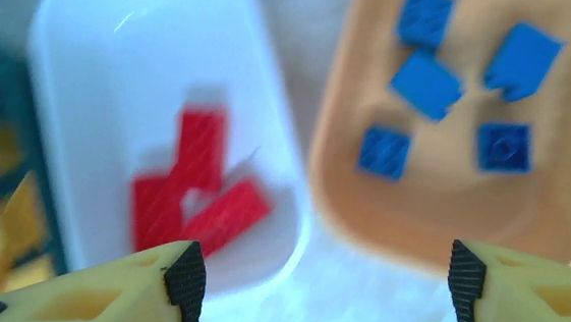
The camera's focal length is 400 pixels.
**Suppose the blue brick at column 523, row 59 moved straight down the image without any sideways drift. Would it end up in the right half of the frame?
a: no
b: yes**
b

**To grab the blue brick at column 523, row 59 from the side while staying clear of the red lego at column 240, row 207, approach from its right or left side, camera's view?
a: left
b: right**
b

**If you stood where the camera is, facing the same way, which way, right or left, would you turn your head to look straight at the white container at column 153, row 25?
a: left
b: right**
a

